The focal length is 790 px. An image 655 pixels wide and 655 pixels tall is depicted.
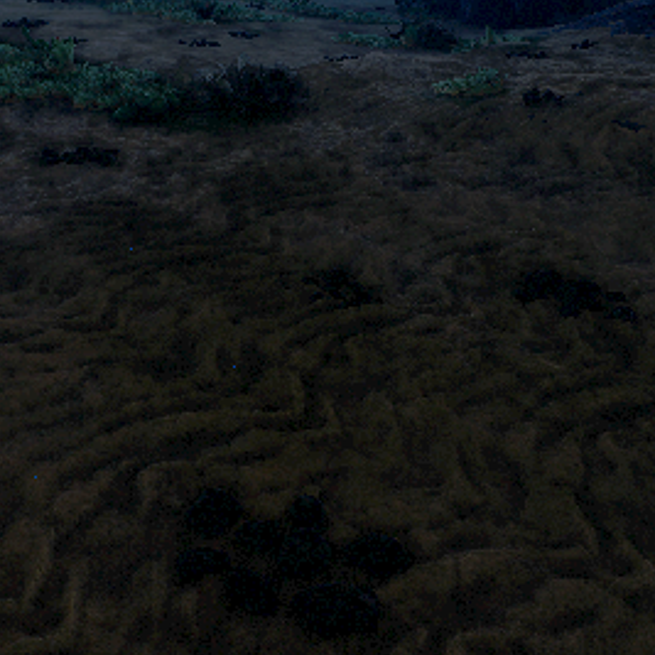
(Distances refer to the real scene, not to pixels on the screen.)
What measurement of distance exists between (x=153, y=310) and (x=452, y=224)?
232 centimetres

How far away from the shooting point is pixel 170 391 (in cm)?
370

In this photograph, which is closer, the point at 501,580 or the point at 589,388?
the point at 501,580

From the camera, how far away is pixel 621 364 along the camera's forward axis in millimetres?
4056

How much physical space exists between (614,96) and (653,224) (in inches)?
93.4

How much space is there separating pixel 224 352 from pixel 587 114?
492cm

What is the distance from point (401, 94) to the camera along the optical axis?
29.2 ft

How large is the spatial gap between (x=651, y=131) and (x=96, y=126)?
17.7 feet

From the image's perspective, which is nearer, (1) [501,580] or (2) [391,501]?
(1) [501,580]

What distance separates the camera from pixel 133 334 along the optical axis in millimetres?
4182

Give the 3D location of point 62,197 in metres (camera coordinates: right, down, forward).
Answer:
(-1.99, -0.99, 6.10)

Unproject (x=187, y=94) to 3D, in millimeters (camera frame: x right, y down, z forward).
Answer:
(-1601, -2719, 9287)

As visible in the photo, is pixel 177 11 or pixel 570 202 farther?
pixel 177 11

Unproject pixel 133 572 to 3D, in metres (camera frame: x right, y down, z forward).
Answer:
(-0.66, 0.84, 2.73)

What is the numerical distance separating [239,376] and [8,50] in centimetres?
958

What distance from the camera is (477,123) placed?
25.4 ft

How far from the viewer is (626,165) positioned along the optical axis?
6522 mm

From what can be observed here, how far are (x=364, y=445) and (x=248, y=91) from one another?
246 inches

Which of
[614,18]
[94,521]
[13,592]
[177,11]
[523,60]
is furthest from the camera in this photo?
[177,11]

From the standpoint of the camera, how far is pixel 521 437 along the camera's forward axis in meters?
3.45

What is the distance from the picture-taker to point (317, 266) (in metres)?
5.01

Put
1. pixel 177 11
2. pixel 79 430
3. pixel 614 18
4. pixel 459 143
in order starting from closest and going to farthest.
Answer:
1. pixel 79 430
2. pixel 459 143
3. pixel 614 18
4. pixel 177 11

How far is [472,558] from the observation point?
2.77m
